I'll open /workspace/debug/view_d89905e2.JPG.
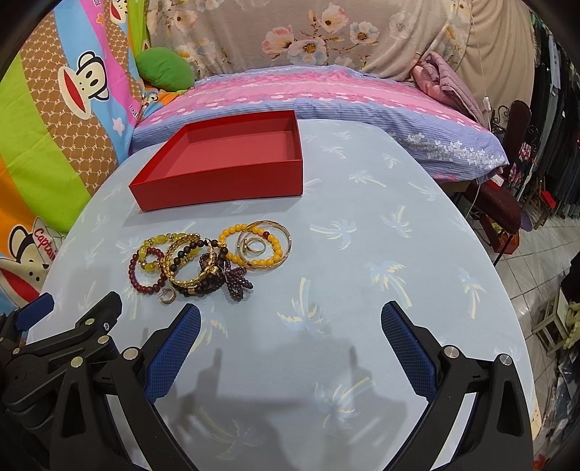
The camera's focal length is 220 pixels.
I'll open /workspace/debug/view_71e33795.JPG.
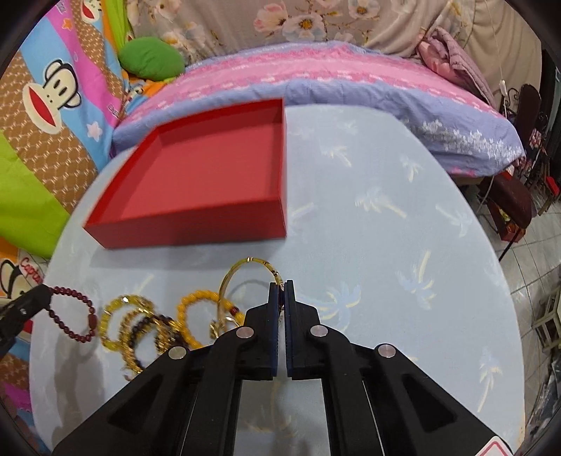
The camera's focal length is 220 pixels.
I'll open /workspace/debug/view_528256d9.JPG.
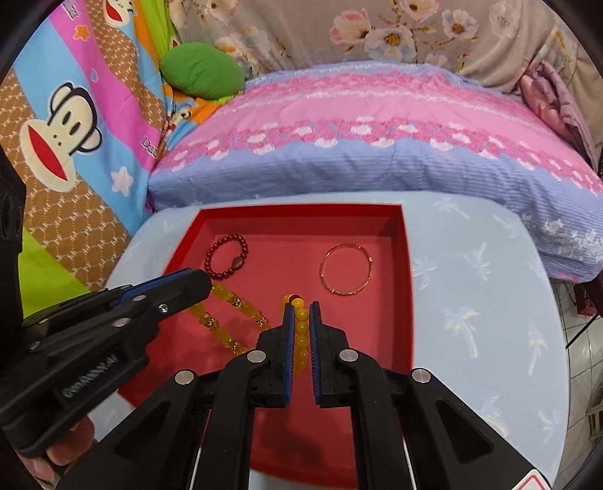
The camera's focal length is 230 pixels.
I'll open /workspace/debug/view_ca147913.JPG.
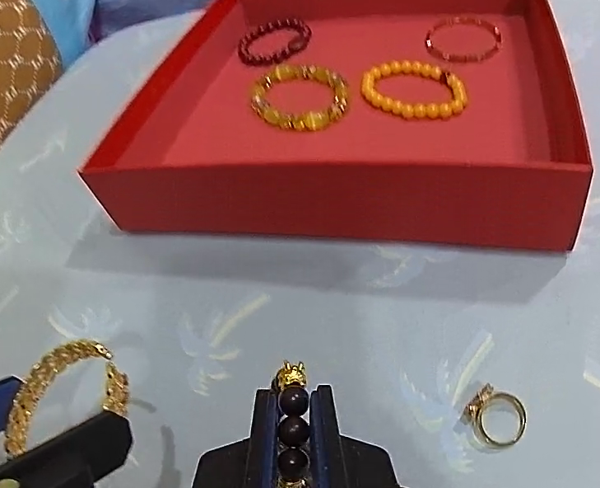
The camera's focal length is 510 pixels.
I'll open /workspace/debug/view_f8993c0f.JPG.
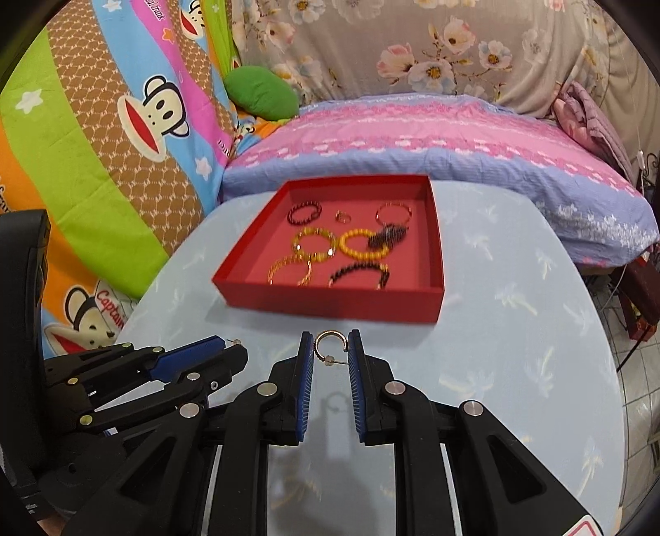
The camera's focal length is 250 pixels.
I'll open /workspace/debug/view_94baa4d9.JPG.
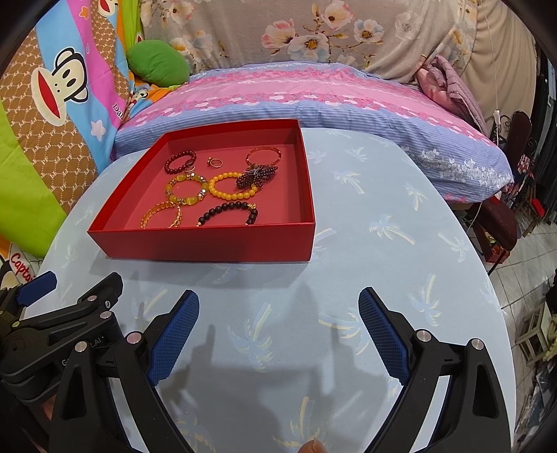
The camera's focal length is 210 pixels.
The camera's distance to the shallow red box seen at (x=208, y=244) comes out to 176 mm.
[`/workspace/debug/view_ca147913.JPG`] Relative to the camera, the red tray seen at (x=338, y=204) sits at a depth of 220 mm.
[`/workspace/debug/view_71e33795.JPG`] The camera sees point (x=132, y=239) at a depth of 196 mm.
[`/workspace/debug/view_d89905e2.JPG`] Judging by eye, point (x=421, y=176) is 314 mm from the camera.
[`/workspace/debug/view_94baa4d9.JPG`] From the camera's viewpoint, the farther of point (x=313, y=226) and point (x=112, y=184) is point (x=112, y=184).
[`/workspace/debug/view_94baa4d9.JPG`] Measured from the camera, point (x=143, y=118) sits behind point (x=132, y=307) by 294 mm.
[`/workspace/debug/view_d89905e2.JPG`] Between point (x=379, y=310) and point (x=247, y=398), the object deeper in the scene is point (x=379, y=310).
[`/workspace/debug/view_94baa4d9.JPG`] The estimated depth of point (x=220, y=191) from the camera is 272 mm.
